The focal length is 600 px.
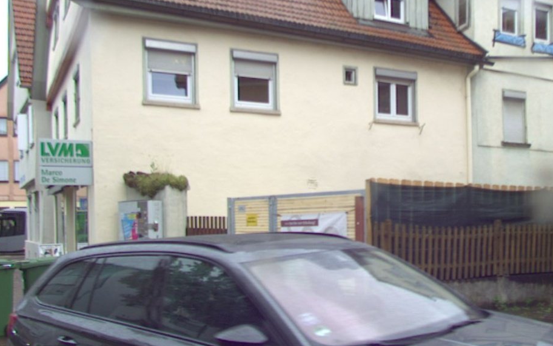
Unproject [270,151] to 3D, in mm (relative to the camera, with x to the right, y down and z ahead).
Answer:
(-123, -459, 13657)

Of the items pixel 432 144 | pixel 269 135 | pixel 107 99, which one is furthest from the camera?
pixel 432 144

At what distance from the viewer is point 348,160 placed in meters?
14.4

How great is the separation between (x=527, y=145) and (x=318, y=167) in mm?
6619

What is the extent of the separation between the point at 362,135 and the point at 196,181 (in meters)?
4.25

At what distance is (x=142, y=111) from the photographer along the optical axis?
41.4 ft

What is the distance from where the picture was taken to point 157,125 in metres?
12.7

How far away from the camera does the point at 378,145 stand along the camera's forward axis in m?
14.8

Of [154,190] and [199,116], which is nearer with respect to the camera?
[154,190]

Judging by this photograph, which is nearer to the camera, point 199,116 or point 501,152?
point 199,116

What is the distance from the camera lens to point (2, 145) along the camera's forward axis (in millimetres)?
47086

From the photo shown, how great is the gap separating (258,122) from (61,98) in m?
7.91

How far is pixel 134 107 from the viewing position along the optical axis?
41.3 ft

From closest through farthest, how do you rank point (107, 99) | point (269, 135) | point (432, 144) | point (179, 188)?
point (179, 188)
point (107, 99)
point (269, 135)
point (432, 144)

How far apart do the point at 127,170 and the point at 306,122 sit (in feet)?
13.6

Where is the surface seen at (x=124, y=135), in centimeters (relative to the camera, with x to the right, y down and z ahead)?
(-300, -70, 1242)

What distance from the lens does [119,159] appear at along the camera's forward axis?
12393mm

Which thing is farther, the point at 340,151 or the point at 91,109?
the point at 340,151

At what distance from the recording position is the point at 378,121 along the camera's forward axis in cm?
1478

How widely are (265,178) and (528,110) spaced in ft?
27.4

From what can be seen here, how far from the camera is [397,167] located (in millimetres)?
14933

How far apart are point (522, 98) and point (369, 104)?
16.7ft

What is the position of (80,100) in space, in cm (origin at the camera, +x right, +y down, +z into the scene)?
(-476, -169, 1553)
